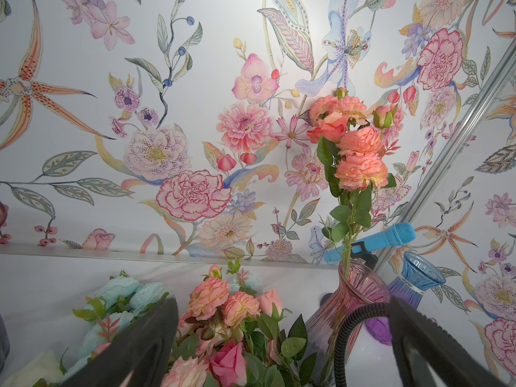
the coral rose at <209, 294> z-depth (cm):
33.9
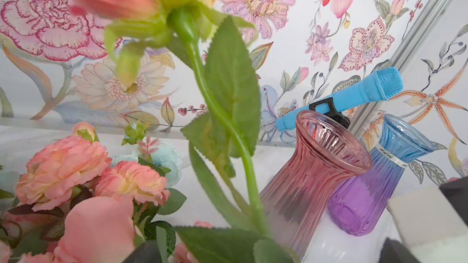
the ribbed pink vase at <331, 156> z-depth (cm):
27.9
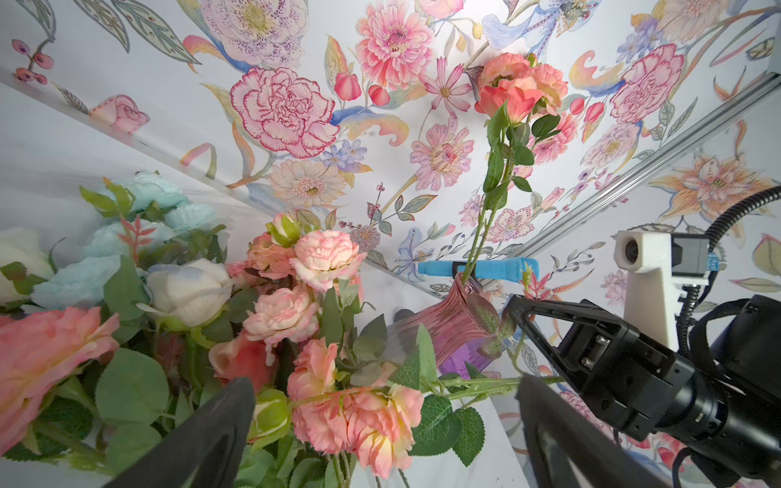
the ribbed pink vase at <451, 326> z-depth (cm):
37.3
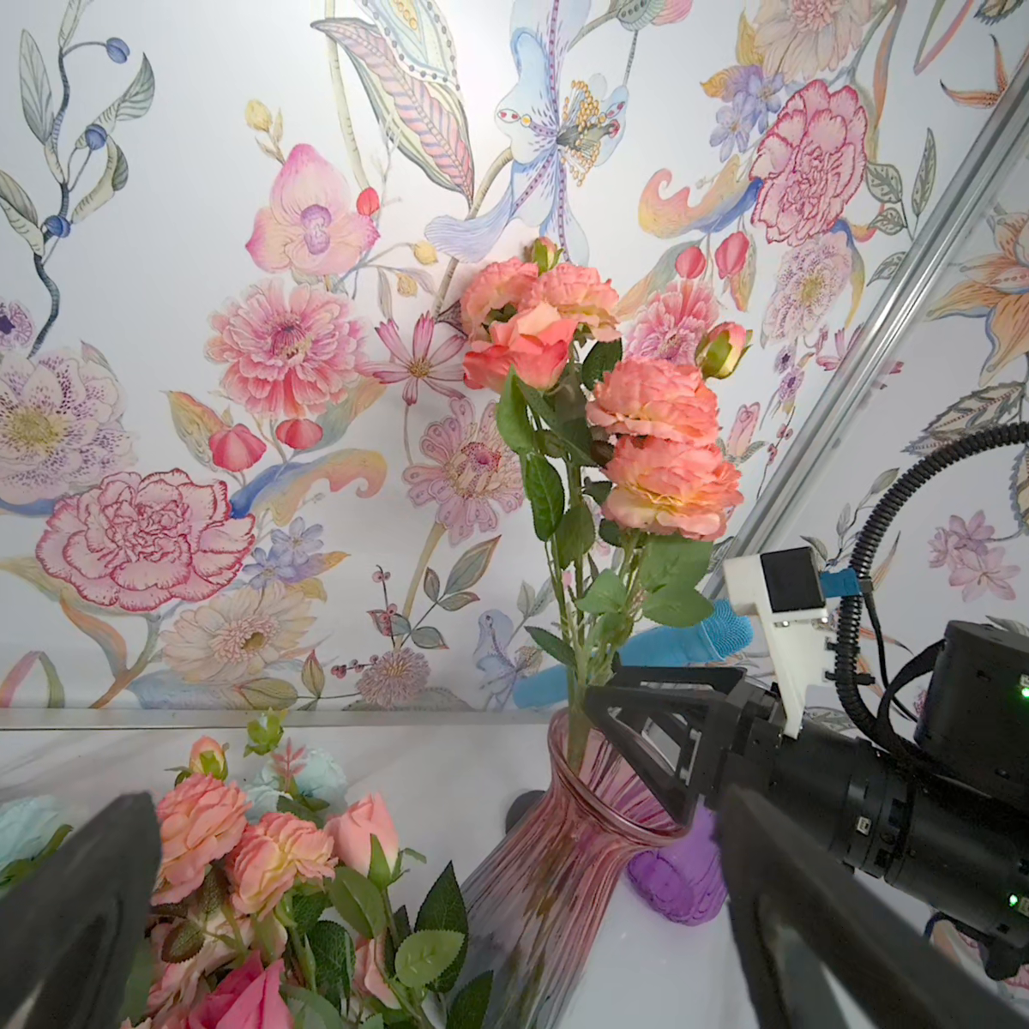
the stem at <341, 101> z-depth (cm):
40.5
